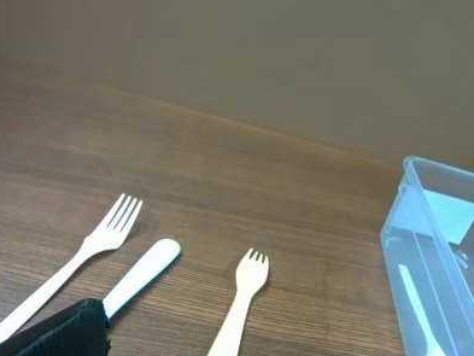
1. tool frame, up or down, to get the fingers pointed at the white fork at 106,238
down
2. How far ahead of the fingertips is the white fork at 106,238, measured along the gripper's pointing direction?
203 mm
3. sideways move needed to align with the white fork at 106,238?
left by 159 mm
